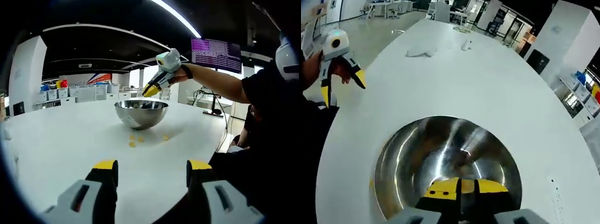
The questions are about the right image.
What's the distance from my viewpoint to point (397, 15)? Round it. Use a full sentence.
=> The image puts point (397, 15) at a depth of 15 ft.
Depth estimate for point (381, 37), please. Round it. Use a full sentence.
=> Along the camera's viewing axis, point (381, 37) is 9 ft out.
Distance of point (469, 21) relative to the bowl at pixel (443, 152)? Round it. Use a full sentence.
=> Between the bowl at pixel (443, 152) and point (469, 21), the distance is 24 ft.
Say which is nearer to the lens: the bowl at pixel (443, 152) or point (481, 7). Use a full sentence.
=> In the depth comparison of the bowl at pixel (443, 152) and point (481, 7), the closer one is the bowl at pixel (443, 152).
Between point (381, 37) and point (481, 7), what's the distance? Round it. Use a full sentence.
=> Measured in 3D, the distance from point (381, 37) to point (481, 7) is 17 ft.
